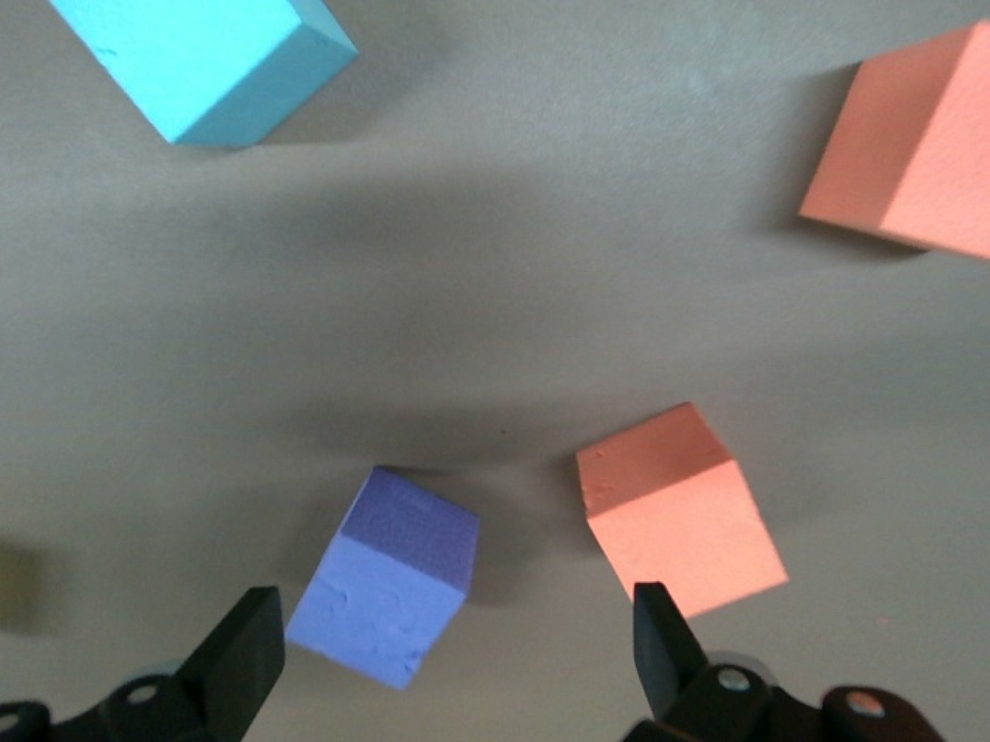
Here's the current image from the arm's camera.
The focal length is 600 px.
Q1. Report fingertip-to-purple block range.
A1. The purple block is 94 mm away.

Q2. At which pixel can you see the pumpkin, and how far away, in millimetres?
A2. This photo doesn't show any pumpkin.

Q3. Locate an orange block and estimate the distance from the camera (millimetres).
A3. column 682, row 512, 225 mm

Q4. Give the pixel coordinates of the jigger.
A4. I can't see the jigger here.

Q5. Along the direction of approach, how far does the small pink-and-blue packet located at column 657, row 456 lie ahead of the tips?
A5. I can't answer that: there isn't a small pink-and-blue packet in the photo.

